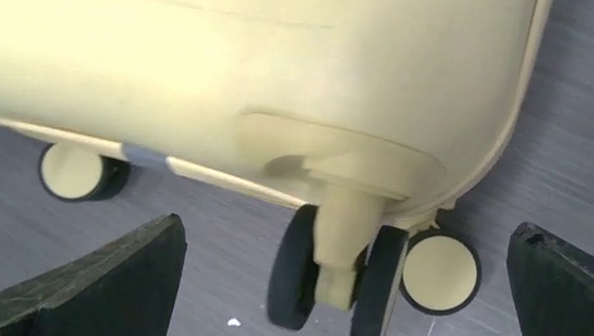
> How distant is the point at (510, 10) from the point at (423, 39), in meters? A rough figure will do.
Approximately 0.04 m.
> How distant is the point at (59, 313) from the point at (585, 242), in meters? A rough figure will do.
Approximately 0.35 m.
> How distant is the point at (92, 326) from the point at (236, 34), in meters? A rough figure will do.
Approximately 0.13 m.
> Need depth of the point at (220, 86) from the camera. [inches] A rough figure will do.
Approximately 8 in.
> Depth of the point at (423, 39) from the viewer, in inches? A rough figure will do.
Approximately 7 in.
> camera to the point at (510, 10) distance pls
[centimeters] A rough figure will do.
Approximately 20 cm.
